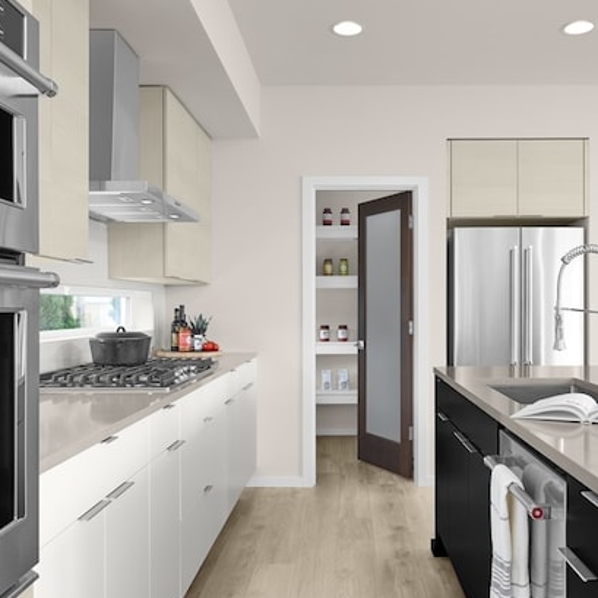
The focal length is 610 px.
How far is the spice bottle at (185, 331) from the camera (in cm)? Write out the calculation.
Opposite edges: (183, 305), (183, 352)
True size: about 29.0 cm
Size in the image = 352 - 305 = 47 px
Depth = focal length * true size / size in the image = 610 * 29.0 / 47 = 376.4 cm
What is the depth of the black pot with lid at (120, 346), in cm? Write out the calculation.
Opposite edges: (89, 345), (151, 345)
True size: about 27.4 cm
Size in the image = 151 - 89 = 62 px
Depth = focal length * true size / size in the image = 610 * 27.4 / 62 = 269.6 cm
